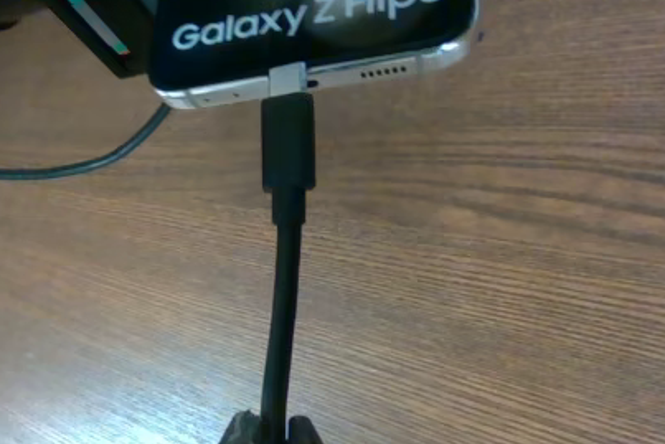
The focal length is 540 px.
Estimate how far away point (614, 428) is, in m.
0.18
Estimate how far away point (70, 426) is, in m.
0.35
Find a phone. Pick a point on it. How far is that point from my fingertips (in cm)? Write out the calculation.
Where the fingertips would meet: at (279, 440), depth ≈ 9.5 cm
Phone: at (353, 12), depth ≈ 10.7 cm
Ahead = object depth - fingertip depth = 10.7 - 9.5 = 1.2 cm
Right of the fingertips ≈ 1.5 cm
Down from the fingertips ≈ -8.1 cm
Straight-line distance = √(ahead² + right² + down²) = √(1.2² + 1.5² + (-8.1)²) = 8.3 cm
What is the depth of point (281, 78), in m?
0.11
